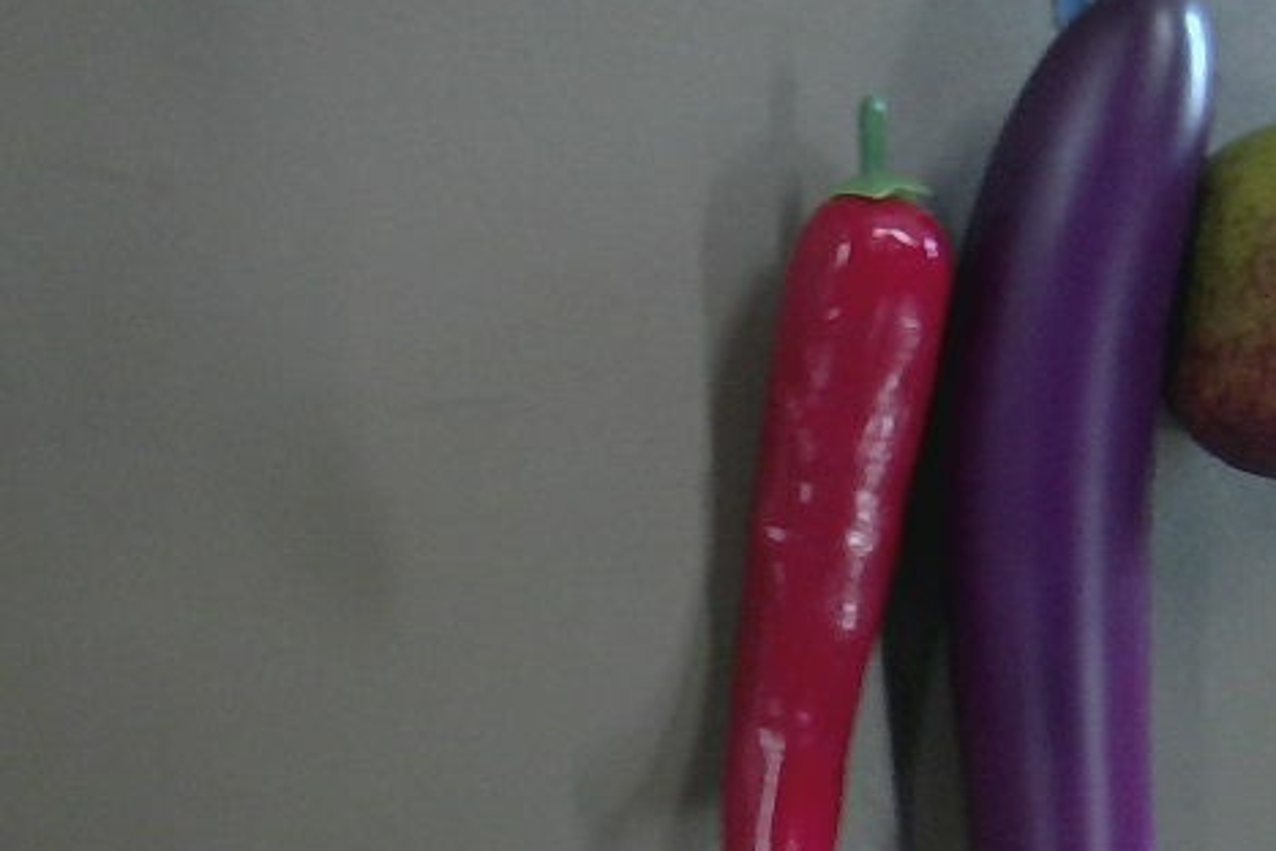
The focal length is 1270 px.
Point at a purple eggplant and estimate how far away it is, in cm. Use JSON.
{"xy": [1078, 225], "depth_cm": 24.4}
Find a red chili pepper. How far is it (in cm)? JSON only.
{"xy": [873, 263], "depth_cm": 24.4}
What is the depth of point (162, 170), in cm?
25.5
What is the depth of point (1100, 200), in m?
0.243
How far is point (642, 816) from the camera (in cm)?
27.8
